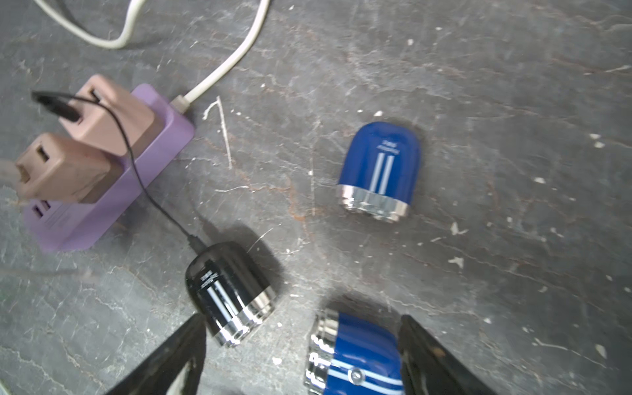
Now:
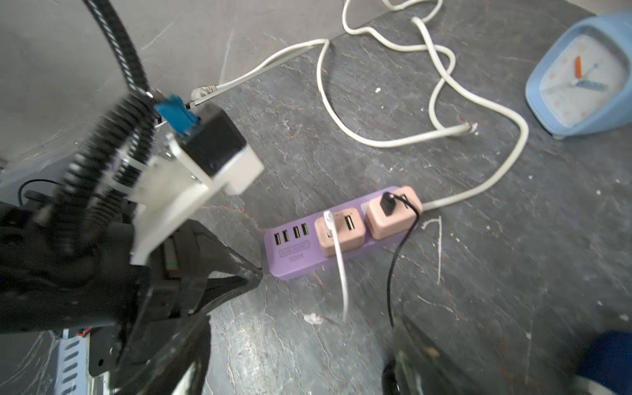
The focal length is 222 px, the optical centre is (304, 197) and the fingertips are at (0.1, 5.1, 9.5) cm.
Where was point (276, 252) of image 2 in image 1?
[41, 226]
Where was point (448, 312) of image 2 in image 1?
[244, 190]
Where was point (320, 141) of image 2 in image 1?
[72, 69]
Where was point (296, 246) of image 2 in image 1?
[60, 209]
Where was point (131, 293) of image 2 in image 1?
out of view
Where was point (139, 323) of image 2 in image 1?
out of view
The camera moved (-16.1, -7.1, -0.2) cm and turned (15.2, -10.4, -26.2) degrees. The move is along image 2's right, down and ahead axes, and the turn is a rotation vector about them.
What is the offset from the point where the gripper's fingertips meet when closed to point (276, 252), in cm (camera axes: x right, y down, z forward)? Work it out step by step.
Match in image 1: (41, 226)
Lens distortion: small
Without the rotation = (41, 226) rotated by (-15.2, 10.4, 26.2) degrees = (120, 182)
Disparity in x = 120 − 276 = -156 px
Pixels from centre = 120 − 304 = -184 px
Depth = (focal length × move right − pixels from centre × move ahead) ÷ disparity = (222 × (-16.1) − (-184) × (-0.2)) ÷ (-156) = (-3574.2 − 36.8) ÷ (-156) = -3611 ÷ (-156) = 23.1 cm
Right of the camera ≈ -2.9 cm
Down from the camera ≈ 5.3 cm
From the fingertips = (right, down, depth) − fingertips = (-2.9, 5.3, 23.1) − (0.1, 5.1, 9.5) = (-3.0, 0.2, 13.6) cm
Is that point where the fingertips would close? no
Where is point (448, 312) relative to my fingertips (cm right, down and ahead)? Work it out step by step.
Match in image 1: (244, 190)
Lens distortion: small
Without the rotation = (244, 190) rotated by (-15.2, 10.4, 26.2) degrees = (280, 231)
Disparity in x = 280 − 448 = -168 px
Pixels from centre = 280 − 304 = -24 px
Depth = (focal length × move right − pixels from centre × move ahead) ÷ disparity = (222 × (-16.1) − (-24) × (-0.2)) ÷ (-168) = (-3574.2 − 4.8) ÷ (-168) = -3579 ÷ (-168) = 21.3 cm
Right of the camera ≈ 13.9 cm
Down from the camera ≈ 10.2 cm
From the fingertips = (right, down, depth) − fingertips = (13.9, 10.2, 21.3) − (0.1, 5.1, 9.5) = (13.8, 5.1, 11.8) cm
Is that point where the fingertips would close? no
